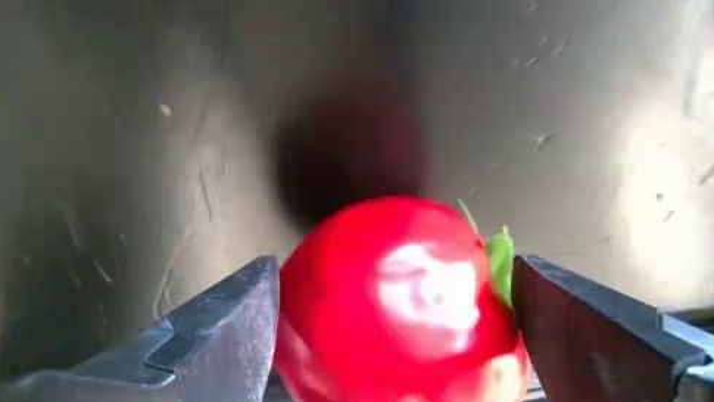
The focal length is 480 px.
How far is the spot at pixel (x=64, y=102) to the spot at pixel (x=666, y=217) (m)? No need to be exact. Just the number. 0.21
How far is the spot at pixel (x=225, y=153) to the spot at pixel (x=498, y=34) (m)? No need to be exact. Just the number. 0.08
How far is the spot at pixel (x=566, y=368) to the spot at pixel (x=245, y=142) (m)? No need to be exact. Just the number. 0.09
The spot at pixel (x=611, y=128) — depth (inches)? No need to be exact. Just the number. 6
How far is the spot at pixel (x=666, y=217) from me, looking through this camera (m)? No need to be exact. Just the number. 0.19
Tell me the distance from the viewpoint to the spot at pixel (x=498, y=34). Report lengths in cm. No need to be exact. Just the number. 12
